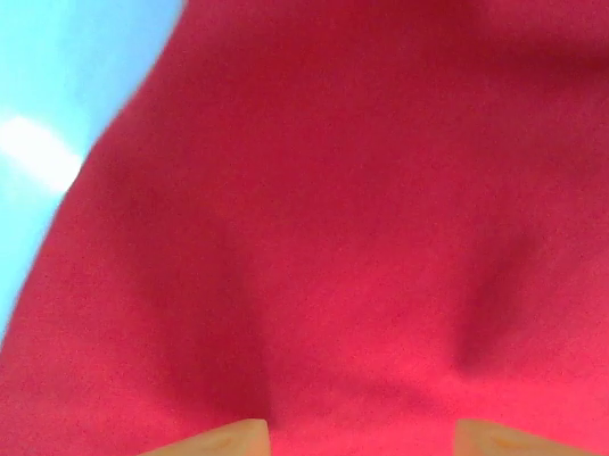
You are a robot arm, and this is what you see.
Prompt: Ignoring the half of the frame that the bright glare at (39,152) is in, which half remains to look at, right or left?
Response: right

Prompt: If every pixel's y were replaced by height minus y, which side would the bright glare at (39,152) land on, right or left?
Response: left

